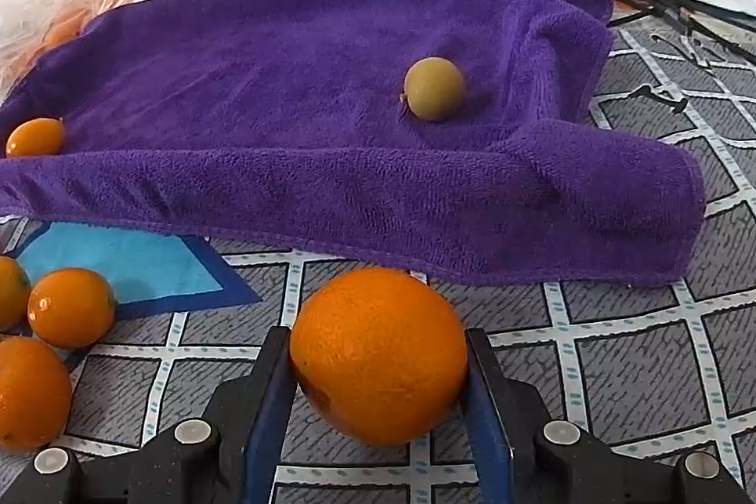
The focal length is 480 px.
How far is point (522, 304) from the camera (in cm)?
14.2
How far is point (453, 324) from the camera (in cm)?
10.6
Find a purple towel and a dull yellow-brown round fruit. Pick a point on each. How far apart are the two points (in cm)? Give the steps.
Purple towel: pixel (243, 110), depth ≈ 23.9 cm
Dull yellow-brown round fruit: pixel (435, 88), depth ≈ 19.4 cm
Difference in the image plane ≈ 9.3 cm
Depth difference = 23.9 - 19.4 = 4.5 cm
Distance = √(difference in the image plane² + depth difference²) = √(9.3² + 4.5²) = 10.3 cm
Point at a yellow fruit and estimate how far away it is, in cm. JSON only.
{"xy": [69, 301], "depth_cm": 14.5}
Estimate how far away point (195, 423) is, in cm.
7.6
